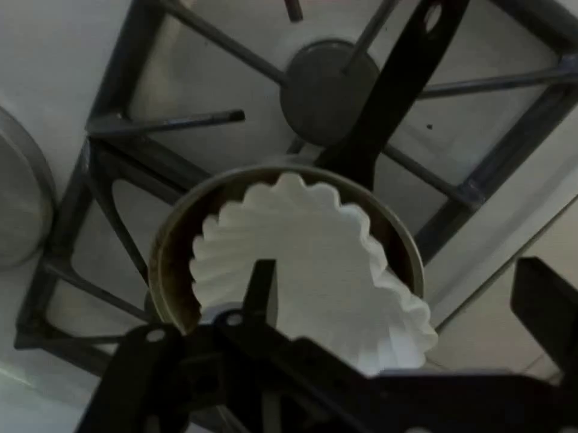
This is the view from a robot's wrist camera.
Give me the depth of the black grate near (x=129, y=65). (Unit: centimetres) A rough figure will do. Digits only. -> 31
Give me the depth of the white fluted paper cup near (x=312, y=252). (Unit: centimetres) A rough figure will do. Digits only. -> 26
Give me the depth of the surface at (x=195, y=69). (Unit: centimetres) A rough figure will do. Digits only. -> 31
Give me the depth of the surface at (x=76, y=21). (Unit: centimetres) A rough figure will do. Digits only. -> 30
